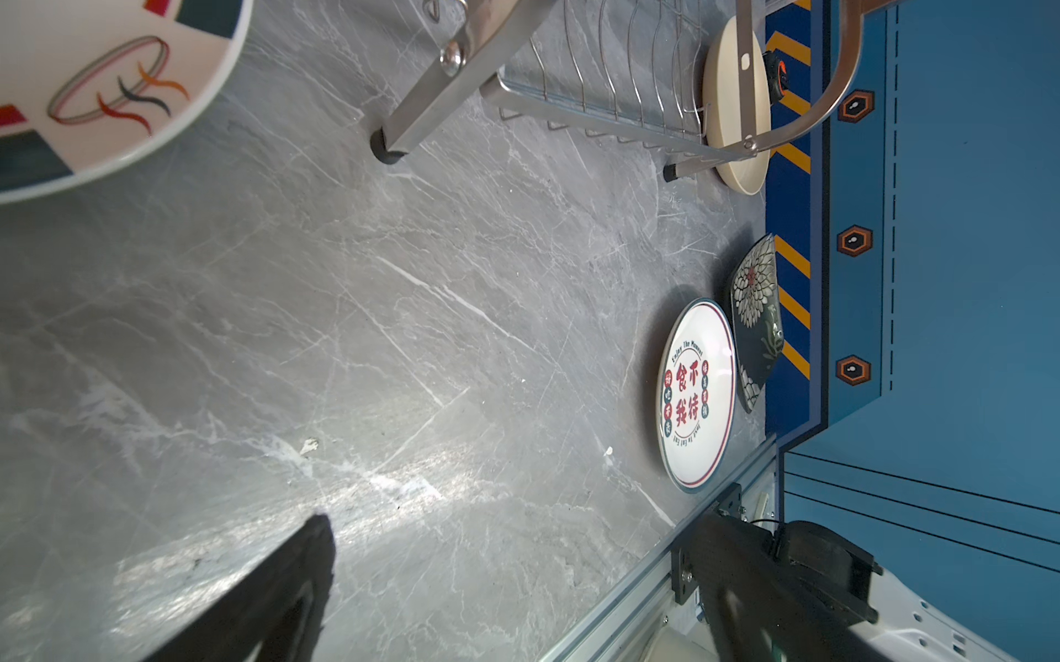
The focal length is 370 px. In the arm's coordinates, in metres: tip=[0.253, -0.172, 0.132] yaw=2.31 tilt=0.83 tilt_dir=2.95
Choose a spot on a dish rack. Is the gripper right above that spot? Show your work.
Dish rack: at (591, 65)
Spot straight below the gripper: (349, 433)
Error right in the image: about 0.189 m
Error up in the image: about 0.250 m
Image right, in the arm's axes = (cos(yaw), sin(yaw)) = (cos(2.31), sin(2.31)) = (-0.674, 0.739)
Image up, in the arm's axes = (-sin(yaw), cos(yaw)) = (-0.739, -0.674)
Move = error right * image right + error up * image up = 0.189 * (-0.674, 0.739) + 0.250 * (-0.739, -0.674) = (-0.312, -0.029) m
New position = tip + move = (0.253, -0.172) + (-0.312, -0.029) = (-0.059, -0.201) m
Length of the move = sqrt((-0.312)^2 + (-0.029)^2) = 0.313 m
Lined up (within 0.02 m)? 0.313 >= 0.02, so no
